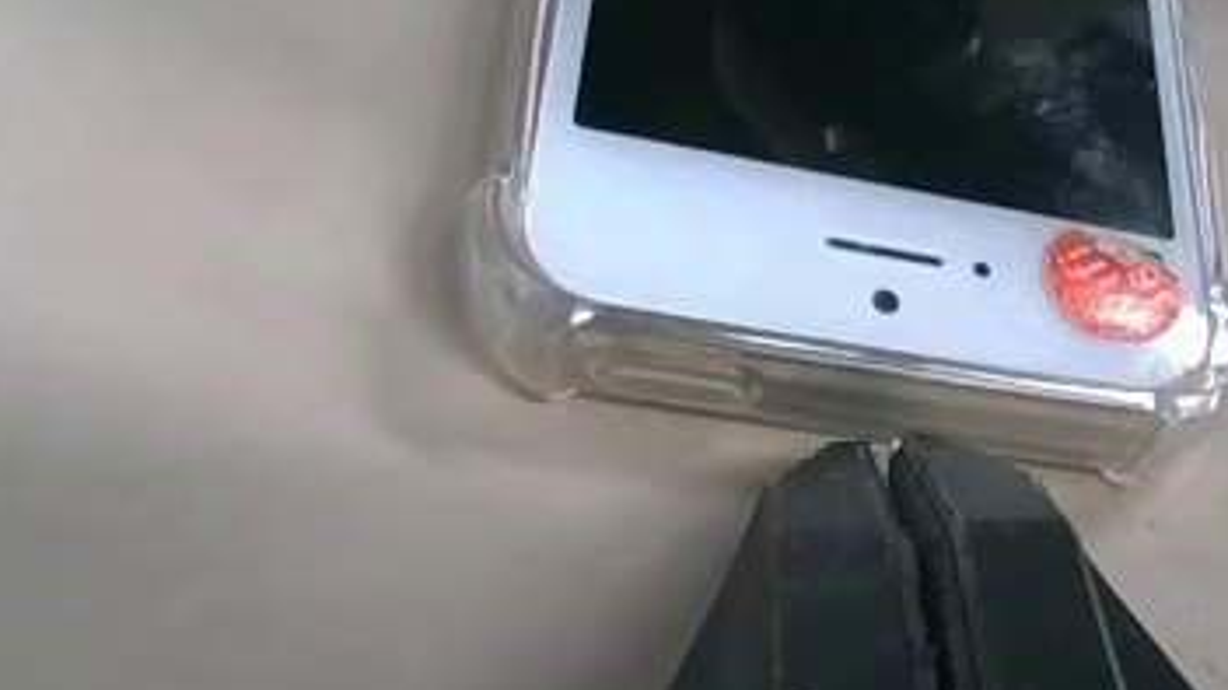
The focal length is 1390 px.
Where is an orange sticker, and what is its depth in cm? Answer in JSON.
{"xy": [1114, 285], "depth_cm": 10.9}
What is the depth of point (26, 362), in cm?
9.6
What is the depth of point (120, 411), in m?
0.10
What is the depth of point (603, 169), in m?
0.10
